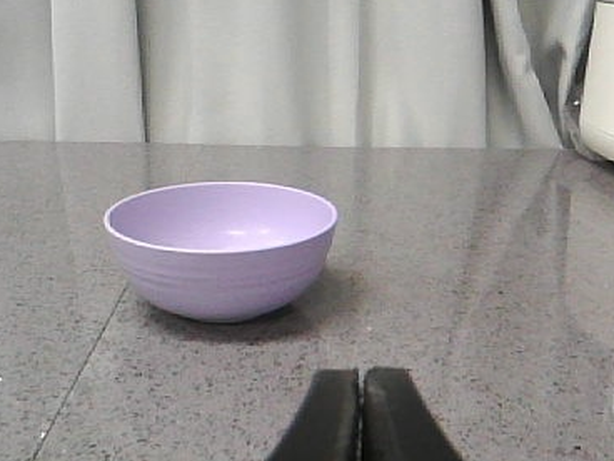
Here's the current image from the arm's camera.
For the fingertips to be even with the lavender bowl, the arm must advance 40.7 cm.
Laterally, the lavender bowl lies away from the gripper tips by 8.8 cm left.
